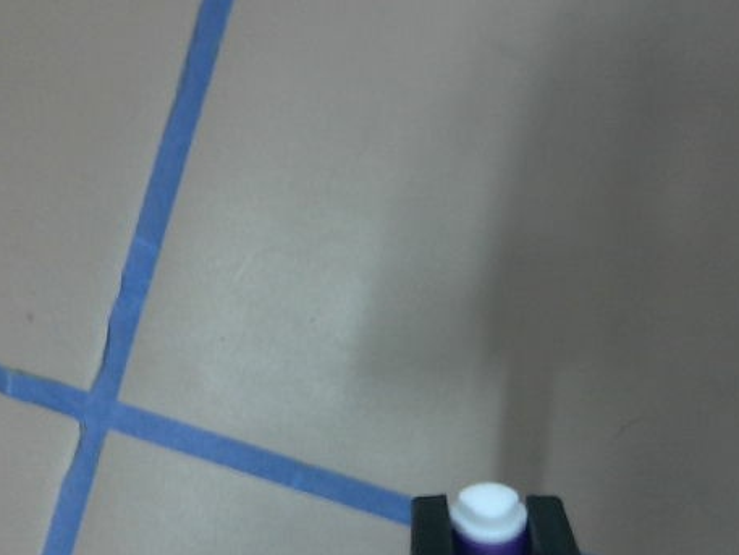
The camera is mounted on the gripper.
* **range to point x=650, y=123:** 24.4 centimeters
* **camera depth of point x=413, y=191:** 25.6 centimeters
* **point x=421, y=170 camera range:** 25.5 centimeters
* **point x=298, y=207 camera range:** 26.1 centimeters
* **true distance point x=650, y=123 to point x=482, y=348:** 9.4 centimeters
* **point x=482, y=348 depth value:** 25.8 centimeters
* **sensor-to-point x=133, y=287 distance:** 27.0 centimeters
